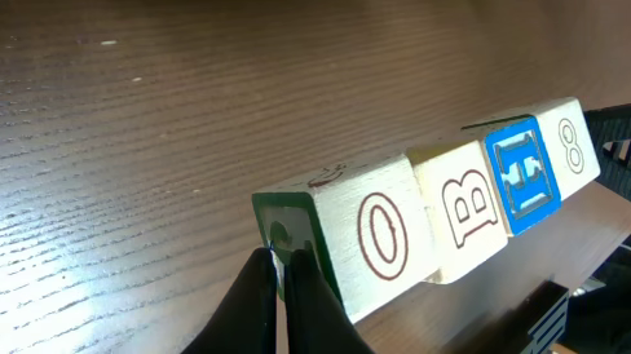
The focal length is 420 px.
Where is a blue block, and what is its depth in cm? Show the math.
Position in the image: (516, 149)
Opposite edges: (508, 126), (538, 221)
Size in the image = sqrt((538 - 508)^2 + (221 - 126)^2) = 100 px
True size ≈ 3.0 cm
Distance from the camera = focal length * true size / size in the image = 420 * 3.0 / 100 = 12.6 cm
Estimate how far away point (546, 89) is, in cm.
40.8
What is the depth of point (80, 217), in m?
0.17
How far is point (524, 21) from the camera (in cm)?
36.0
